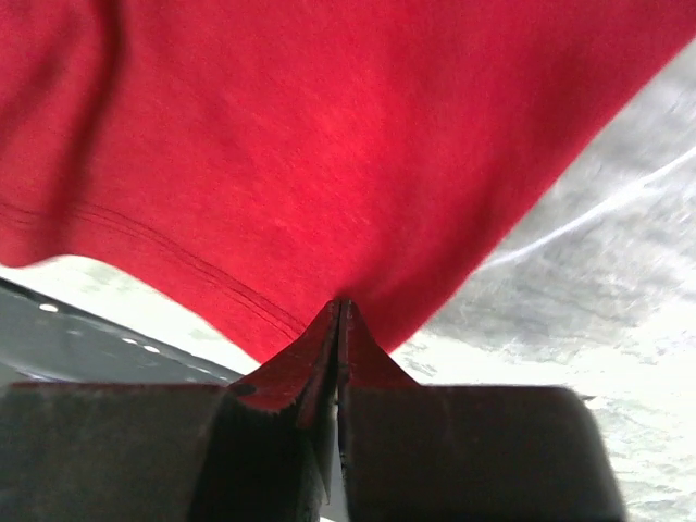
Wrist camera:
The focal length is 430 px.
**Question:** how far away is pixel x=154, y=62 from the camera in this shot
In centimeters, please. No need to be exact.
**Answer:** 11 centimeters

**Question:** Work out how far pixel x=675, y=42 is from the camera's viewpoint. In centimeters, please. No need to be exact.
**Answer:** 9 centimeters

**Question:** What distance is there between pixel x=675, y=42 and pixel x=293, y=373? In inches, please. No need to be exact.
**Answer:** 4 inches

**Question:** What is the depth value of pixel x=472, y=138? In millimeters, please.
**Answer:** 109 millimeters

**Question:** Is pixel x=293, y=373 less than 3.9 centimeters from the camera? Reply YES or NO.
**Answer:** NO

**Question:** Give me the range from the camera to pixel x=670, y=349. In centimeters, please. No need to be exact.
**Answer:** 14 centimeters

